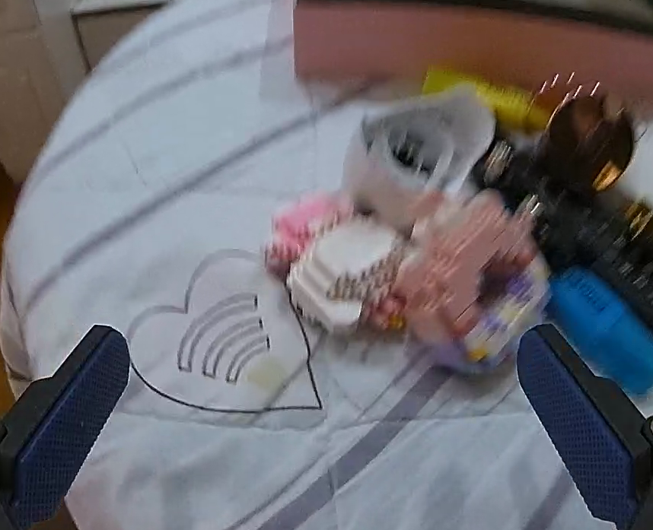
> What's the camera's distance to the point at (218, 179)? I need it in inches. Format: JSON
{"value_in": 7.9}
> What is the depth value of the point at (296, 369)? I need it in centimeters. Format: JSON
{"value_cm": 15.4}
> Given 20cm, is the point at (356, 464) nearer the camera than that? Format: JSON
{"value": true}
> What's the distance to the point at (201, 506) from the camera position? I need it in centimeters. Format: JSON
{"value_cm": 12.7}
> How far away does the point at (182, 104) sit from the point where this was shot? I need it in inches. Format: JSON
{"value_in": 9.1}
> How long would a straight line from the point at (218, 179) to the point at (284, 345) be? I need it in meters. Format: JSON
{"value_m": 0.085}
